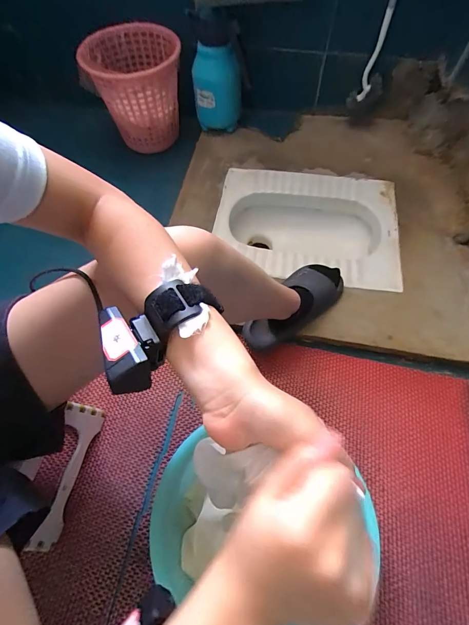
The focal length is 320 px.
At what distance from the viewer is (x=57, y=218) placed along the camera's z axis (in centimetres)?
27.0

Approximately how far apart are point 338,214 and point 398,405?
54.6 centimetres

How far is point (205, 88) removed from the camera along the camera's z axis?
37.53 inches

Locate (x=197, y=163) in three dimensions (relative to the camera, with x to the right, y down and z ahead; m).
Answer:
(-0.115, -0.469, 1.016)

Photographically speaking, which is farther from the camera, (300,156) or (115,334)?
(300,156)

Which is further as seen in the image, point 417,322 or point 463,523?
point 417,322

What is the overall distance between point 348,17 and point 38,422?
44.51 inches

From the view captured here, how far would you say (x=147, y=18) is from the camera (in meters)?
0.941

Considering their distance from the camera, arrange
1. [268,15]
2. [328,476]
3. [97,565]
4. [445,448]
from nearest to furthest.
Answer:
[328,476] → [97,565] → [445,448] → [268,15]

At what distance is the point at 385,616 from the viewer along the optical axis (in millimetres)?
523

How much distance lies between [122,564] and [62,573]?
0.332ft

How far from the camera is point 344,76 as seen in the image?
0.959m

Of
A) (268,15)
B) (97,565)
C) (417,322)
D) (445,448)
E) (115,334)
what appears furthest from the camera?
(268,15)

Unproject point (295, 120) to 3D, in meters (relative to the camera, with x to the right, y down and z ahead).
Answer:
(0.208, -0.653, 1.098)

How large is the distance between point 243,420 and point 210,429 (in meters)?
0.029

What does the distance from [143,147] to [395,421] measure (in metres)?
1.067

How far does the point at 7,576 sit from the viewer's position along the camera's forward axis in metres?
0.325

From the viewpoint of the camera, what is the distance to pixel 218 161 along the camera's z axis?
3.304 feet

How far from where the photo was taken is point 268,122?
1113mm

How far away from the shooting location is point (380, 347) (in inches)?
28.29

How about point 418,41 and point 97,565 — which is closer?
point 97,565

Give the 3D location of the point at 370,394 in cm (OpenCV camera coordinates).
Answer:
(29.8, 18.1, 70.9)

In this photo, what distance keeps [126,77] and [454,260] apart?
0.979m
